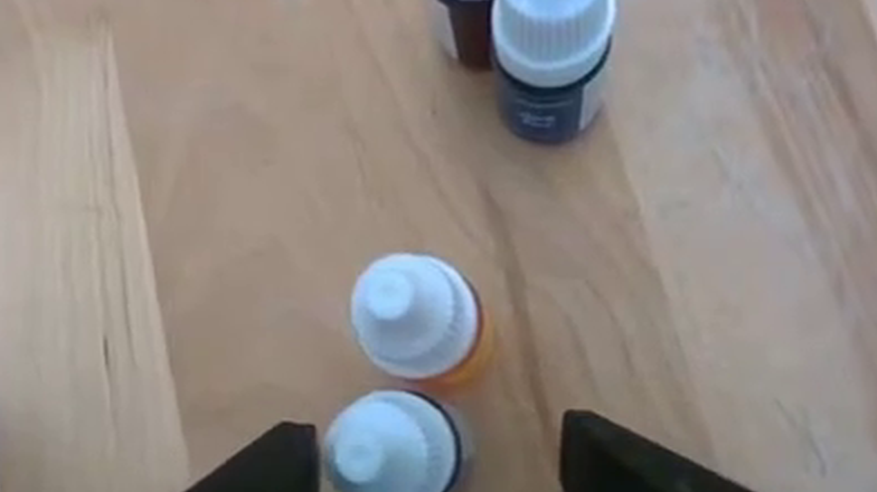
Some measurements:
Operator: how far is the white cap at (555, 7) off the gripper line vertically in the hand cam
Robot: Just 60 millimetres up.
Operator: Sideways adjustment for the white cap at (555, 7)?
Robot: 14 millimetres to the right, roughly.
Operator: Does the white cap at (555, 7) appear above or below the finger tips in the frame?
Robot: In the frame, the white cap at (555, 7) is above the finger tips.
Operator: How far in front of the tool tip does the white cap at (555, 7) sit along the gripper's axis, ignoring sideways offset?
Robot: Still 8 millimetres.
